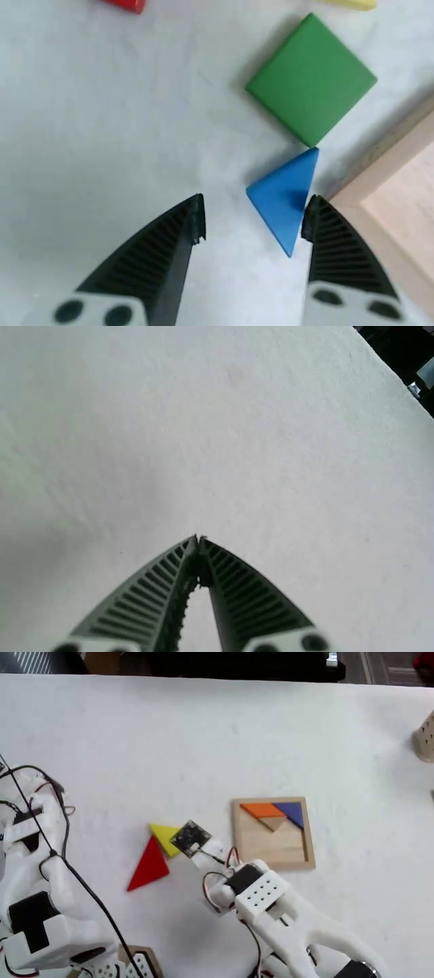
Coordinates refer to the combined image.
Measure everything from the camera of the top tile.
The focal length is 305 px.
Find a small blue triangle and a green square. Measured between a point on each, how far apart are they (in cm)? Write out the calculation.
Small blue triangle: pixel (285, 200), depth ≈ 13.0 cm
Green square: pixel (311, 79), depth ≈ 11.8 cm
Difference across the image ≈ 4.9 cm
Depth difference = 13.0 - 11.8 = 1.2 cm
Total distance = √(difference across the image² + depth difference²) = √(4.9² + 1.2²) = 5.0 cm
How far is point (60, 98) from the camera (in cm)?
12.4
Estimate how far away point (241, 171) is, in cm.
13.4
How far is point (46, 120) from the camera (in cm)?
12.6
